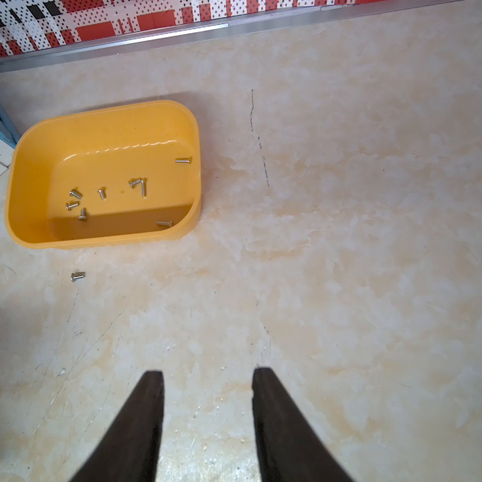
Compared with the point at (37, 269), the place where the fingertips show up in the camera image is lower.
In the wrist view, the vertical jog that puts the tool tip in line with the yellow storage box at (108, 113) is 6.6 centimeters up.
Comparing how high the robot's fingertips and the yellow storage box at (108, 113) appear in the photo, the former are lower.
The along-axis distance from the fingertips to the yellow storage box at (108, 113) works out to 31.4 centimeters.
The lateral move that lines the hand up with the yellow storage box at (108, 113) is 12.4 centimeters left.
